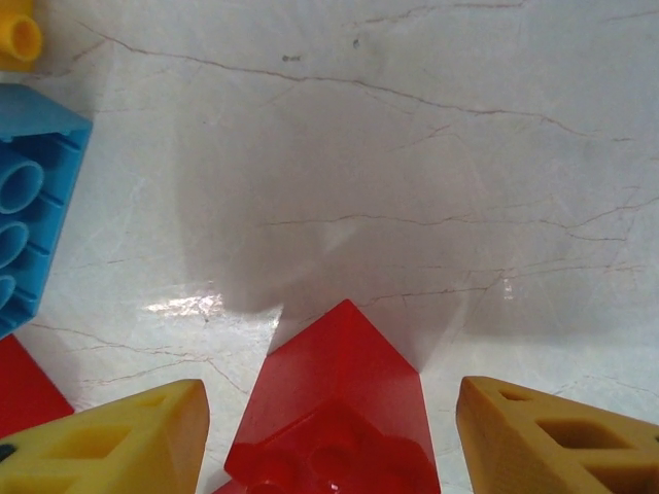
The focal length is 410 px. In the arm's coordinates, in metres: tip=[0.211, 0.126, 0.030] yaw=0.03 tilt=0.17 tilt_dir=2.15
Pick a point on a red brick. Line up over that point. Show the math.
Red brick: at (336, 372)
Going straight down, the gripper lands at: (331, 400)
Offset right in the picture: about 0.001 m
Offset up in the picture: about 0.014 m
Picture right, in the arm's axes = (cos(yaw), sin(yaw)) = (cos(0.03), sin(0.03)) = (1.000, 0.030)
Picture up, in the arm's axes = (-sin(yaw), cos(yaw)) = (-0.030, 1.000)
Move = offset right * picture right + offset up * picture up = 0.001 * (1.000, 0.030) + 0.014 * (-0.030, 1.000) = (0.001, 0.014) m
Goal = tip + move = (0.211, 0.126) + (0.001, 0.014) = (0.212, 0.140) m
Length of the move = sqrt(0.001^2 + 0.014^2) = 0.014 m
Lined up already (within 0.02 m)? 0.014 < 0.02, so yes
